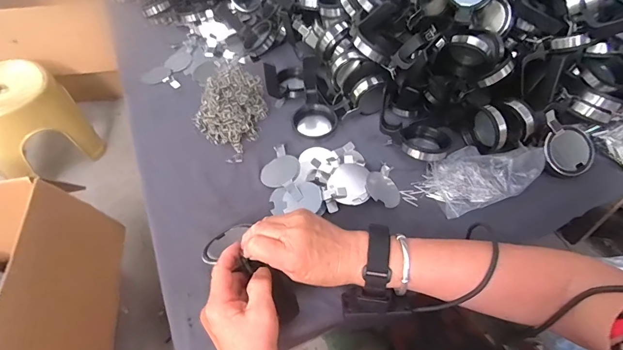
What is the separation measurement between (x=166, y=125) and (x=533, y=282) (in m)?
0.544

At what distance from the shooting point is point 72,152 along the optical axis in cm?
121.4

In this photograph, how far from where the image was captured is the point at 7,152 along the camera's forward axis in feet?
3.508

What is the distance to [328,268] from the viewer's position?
1.153 feet

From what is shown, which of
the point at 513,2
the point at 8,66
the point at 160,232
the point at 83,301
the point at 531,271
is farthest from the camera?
the point at 8,66

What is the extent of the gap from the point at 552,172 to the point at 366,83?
291 millimetres

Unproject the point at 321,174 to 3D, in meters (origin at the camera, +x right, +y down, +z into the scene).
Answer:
(0.014, 0.000, 0.501)

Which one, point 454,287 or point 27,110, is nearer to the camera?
point 454,287

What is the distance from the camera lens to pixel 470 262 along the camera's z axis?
35.0 cm

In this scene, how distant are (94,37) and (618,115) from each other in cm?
149.2

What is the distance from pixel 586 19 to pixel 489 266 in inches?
14.15

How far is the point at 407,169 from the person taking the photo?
525mm

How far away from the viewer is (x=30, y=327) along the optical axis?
590 millimetres

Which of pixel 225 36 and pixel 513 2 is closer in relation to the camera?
pixel 513 2

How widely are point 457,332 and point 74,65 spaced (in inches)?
54.82

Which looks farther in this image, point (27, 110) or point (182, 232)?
point (27, 110)

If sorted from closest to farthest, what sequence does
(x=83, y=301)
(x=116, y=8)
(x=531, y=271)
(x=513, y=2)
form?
(x=531, y=271), (x=513, y=2), (x=83, y=301), (x=116, y=8)

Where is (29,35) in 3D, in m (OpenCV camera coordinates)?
(-0.909, -0.453, 1.174)

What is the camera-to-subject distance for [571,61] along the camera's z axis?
50.2 cm

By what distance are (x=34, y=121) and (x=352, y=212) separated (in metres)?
1.069

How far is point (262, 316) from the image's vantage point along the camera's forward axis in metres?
0.332

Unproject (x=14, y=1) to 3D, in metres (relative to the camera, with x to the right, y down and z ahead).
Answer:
(-1.247, -0.732, 1.529)

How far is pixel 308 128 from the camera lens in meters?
0.690
